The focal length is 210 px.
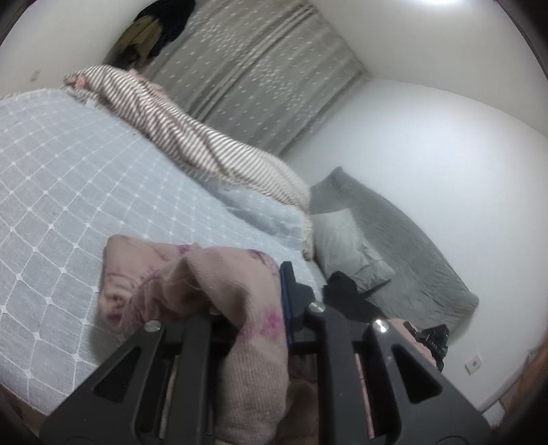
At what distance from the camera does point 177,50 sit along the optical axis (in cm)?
149.9

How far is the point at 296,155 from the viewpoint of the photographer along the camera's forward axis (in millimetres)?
2578

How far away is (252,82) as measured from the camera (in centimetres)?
194.6

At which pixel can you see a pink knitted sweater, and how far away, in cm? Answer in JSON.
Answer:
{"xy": [192, 284], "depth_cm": 8.9}

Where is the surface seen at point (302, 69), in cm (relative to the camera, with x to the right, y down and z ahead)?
(41.1, -172.6, 198.7)

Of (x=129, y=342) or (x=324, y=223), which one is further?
(x=324, y=223)

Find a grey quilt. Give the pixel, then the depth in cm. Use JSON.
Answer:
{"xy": [411, 246], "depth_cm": 107.9}

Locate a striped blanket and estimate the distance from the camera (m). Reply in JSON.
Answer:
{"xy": [192, 137], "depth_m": 0.861}

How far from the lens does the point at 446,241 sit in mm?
942

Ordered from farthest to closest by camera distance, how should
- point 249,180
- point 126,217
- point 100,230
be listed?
point 249,180, point 126,217, point 100,230

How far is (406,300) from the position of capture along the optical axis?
0.940 m

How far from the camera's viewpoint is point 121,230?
38.5 centimetres

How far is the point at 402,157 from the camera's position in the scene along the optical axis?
146.0 centimetres

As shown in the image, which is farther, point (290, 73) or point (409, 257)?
point (290, 73)

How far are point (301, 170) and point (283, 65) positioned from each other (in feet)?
4.191

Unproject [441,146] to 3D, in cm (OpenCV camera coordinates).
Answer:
(139.3, -56.9, 117.6)

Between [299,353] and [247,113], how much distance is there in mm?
2393

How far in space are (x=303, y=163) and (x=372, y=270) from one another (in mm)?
1639

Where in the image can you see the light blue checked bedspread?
(69,192)

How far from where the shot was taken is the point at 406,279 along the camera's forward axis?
1.005 m

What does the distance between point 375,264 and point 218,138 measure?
3.615 feet
